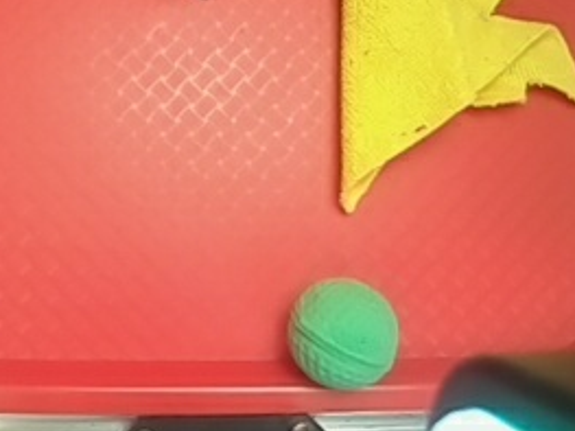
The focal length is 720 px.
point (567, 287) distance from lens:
12.7 inches.
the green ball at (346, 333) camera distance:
11.1 inches.
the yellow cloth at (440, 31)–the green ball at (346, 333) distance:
5.0 inches.
